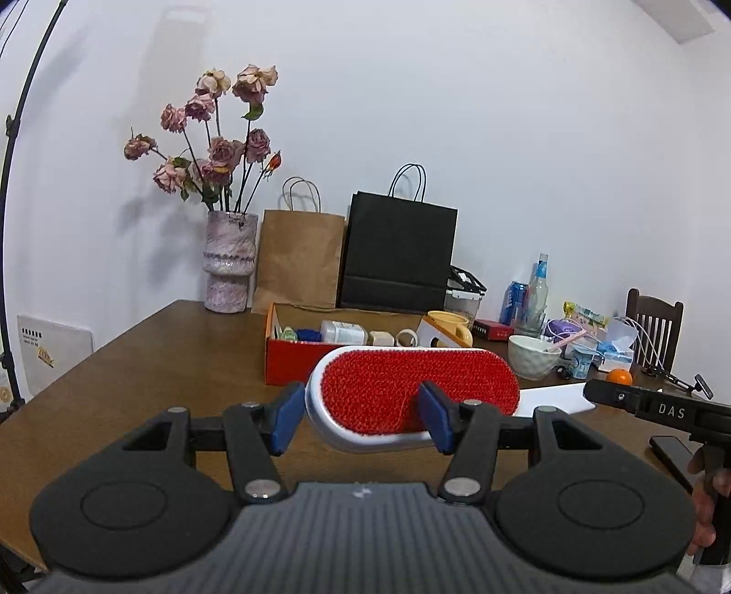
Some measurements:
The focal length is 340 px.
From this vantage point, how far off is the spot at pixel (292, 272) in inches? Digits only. 32.2
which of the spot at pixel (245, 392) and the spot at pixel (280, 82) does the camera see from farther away spot at pixel (280, 82)
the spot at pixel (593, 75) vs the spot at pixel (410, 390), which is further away spot at pixel (593, 75)
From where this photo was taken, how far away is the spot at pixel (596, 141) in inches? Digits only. 35.6
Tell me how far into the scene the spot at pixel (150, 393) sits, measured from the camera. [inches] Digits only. 14.4
